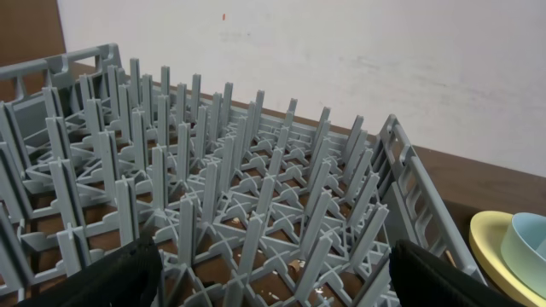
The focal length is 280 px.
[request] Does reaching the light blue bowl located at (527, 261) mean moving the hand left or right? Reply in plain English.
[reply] Aligning the TCP with the light blue bowl located at (527, 261) requires a shift to the right.
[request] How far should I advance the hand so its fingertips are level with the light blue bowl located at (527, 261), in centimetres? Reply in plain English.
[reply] The approach depth from the fingertips to the light blue bowl located at (527, 261) is about 15.4 cm.
